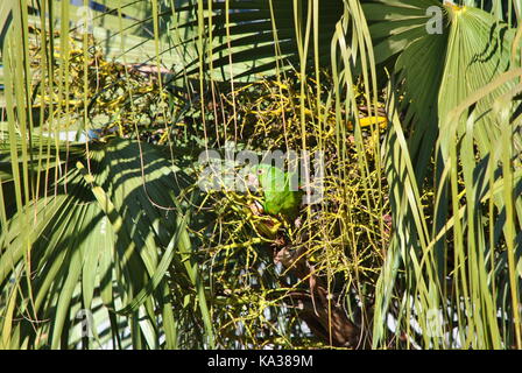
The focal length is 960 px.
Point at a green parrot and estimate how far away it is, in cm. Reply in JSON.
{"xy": [277, 191], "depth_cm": 279.5}
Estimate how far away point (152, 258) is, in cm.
271.8
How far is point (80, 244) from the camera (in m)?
2.802
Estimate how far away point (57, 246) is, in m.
2.776
